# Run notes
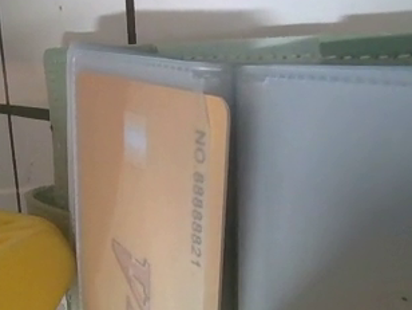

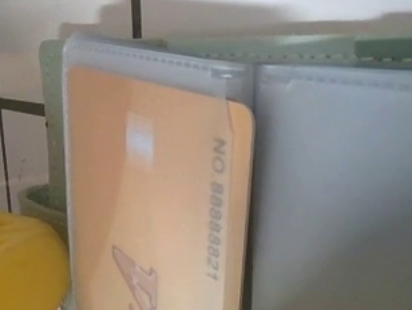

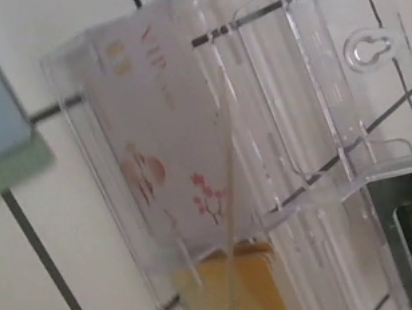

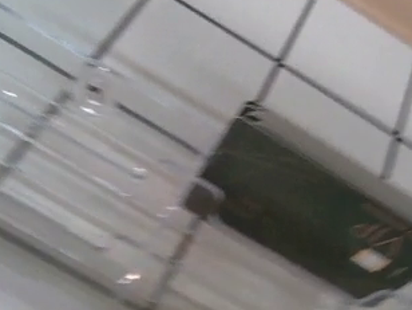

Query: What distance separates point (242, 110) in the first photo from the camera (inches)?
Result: 3.4 inches
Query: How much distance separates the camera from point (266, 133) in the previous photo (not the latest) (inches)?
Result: 11.6 inches
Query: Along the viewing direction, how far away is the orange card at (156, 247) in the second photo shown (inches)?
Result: 4.2 inches
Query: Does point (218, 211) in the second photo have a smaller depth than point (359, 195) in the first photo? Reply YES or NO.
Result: NO
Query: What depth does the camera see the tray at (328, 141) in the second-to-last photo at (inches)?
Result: 12.9 inches
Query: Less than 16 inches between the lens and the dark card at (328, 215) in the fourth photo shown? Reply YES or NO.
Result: YES
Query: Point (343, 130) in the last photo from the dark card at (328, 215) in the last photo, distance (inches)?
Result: 7.3 inches
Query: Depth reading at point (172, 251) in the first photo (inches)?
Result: 4.0 inches
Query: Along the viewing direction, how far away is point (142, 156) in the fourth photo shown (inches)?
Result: 11.9 inches
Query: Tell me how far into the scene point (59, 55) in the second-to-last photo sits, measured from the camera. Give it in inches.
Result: 8.8 inches
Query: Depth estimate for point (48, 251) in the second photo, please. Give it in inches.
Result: 5.1 inches
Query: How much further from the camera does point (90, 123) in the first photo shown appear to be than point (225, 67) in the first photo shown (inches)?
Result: 1.3 inches
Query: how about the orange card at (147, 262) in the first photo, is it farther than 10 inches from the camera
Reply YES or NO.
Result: NO
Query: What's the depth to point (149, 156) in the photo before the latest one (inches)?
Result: 8.5 inches
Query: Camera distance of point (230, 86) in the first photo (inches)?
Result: 3.5 inches
